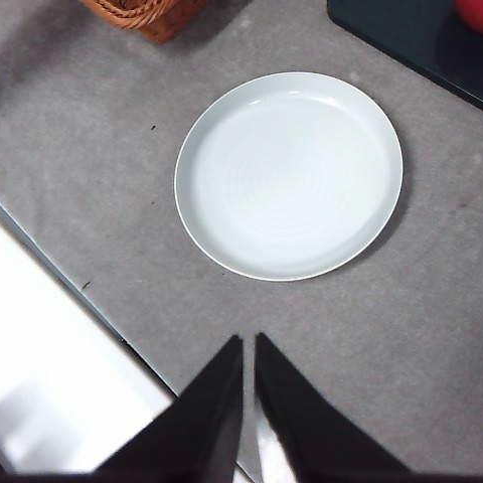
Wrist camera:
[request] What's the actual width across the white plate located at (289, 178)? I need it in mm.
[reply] 184 millimetres.
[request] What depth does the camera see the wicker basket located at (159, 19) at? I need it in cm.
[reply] 41.0 centimetres.
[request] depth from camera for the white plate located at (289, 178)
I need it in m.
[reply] 0.380 metres.
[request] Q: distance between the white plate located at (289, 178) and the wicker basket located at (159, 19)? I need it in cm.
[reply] 18.8 centimetres.
